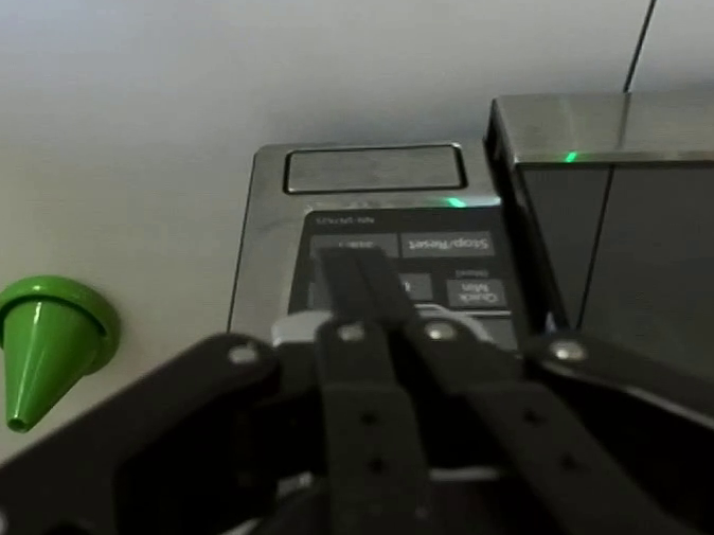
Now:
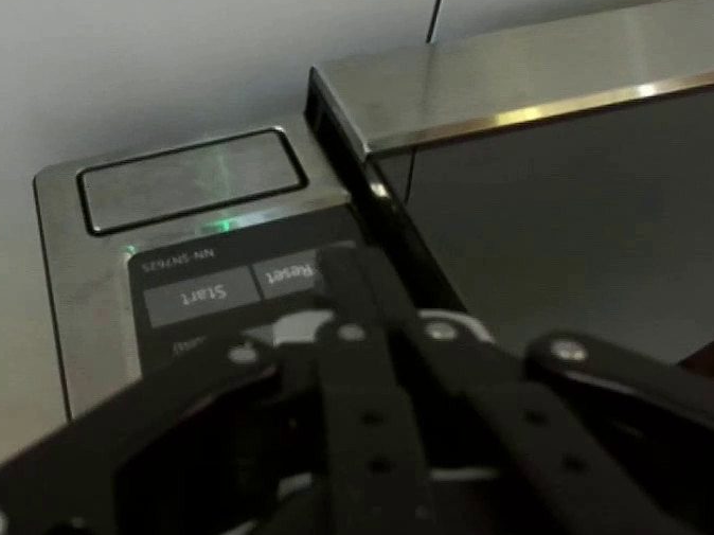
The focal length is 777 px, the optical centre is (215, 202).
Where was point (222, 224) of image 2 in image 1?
[386, 202]
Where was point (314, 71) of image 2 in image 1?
[495, 101]
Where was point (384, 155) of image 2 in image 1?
[529, 167]
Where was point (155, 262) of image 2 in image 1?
[326, 218]
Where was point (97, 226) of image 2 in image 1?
[291, 188]
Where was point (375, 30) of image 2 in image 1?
[568, 81]
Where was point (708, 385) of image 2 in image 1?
on the gripper
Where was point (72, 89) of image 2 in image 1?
[299, 93]
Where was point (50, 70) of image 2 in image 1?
[284, 75]
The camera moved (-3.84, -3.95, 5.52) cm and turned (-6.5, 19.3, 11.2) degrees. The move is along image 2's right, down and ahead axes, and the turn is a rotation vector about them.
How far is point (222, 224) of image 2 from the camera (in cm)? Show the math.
Match in image 1: (386, 202)
Lens distortion: small
Corrected for the turn = (386, 202) rotated by (6.5, -19.3, -11.2) degrees = (111, 106)
Disparity in y = 106 − 224 = -118 px
Pixels from centre = 106 − 202 = -96 px
Depth = (focal length × move down − pixels from centre × move ahead) / disparity = (777 × (-3.95) − (-96) × 5.52) / (-118) = (-3069.15 − (-529.92)) / (-118) = -2539.23 / (-118) = 21.5 cm
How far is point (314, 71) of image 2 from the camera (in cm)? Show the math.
Match in image 1: (495, 101)
Lens distortion: small
Corrected for the turn = (495, 101) rotated by (6.5, -19.3, -11.2) degrees = (194, -8)
Disparity in x = 194 − 314 = -120 px
Pixels from centre = 194 − 215 = -21 px
Depth = (focal length × move right − pixels from centre × move ahead) / disparity = (777 × (-3.84) − (-21) × 5.52) / (-120) = (-2983.68 − (-115.92)) / (-120) = -2867.76 / (-120) = 23.9 cm
